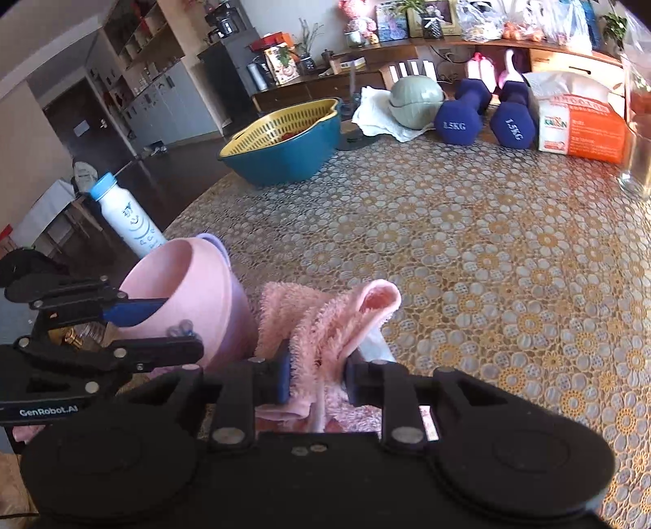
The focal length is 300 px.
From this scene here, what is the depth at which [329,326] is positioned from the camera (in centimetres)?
12.9

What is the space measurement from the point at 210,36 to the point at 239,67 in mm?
611

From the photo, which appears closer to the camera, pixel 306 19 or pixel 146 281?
pixel 146 281

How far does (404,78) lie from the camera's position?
1.234 ft

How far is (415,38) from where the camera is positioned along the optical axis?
4.287ft

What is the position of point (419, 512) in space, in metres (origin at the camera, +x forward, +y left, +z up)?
(0.035, -0.016, -0.037)

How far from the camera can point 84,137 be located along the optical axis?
126.09 inches

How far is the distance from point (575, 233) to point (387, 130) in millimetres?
303

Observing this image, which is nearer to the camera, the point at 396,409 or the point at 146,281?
the point at 396,409

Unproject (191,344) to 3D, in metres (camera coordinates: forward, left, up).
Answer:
(0.156, 0.071, -0.037)

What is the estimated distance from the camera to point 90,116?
3.160 m

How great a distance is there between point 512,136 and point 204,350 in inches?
15.85

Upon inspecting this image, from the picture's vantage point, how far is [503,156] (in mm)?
309

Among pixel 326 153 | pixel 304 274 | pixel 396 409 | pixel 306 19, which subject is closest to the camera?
pixel 396 409

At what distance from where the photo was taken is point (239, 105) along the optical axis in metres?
2.335

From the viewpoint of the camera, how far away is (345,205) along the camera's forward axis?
0.344m

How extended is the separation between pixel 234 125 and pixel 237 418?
3.108 metres

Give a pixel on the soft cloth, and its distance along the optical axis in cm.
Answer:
[322,322], 13.0 cm
